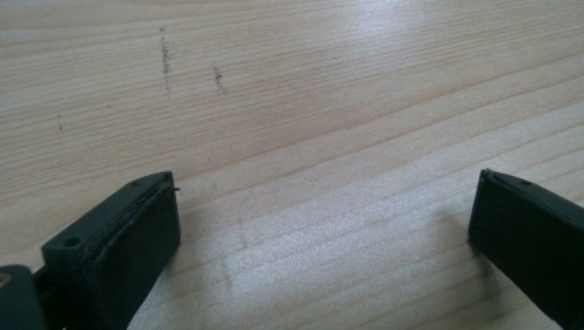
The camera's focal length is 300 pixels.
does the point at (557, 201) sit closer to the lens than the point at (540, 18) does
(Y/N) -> Y.
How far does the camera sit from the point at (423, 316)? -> 8.5 cm.
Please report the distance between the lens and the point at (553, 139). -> 11.0 cm.
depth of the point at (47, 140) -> 11.3 cm.
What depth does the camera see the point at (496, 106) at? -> 11.7 cm.
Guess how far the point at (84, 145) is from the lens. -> 11.2 cm.
